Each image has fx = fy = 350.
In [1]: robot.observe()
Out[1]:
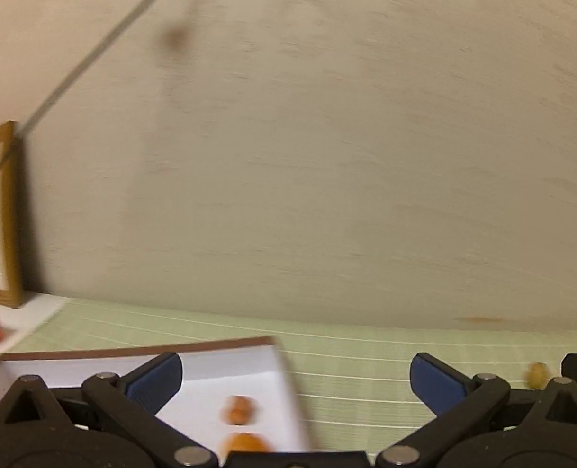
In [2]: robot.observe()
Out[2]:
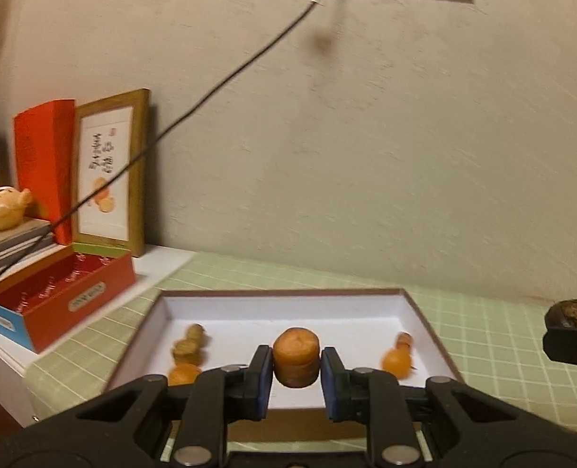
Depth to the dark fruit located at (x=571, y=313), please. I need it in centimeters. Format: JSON {"value_cm": 14.3}
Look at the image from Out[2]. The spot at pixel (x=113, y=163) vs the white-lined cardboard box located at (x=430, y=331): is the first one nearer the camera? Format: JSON {"value": false}
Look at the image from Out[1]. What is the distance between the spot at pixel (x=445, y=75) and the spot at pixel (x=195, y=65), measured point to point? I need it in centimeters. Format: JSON {"value_cm": 31.9}
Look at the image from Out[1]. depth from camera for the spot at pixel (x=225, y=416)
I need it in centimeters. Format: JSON {"value_cm": 27.4}
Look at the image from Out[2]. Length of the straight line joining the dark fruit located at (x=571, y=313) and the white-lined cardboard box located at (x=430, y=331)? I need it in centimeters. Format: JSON {"value_cm": 22.7}
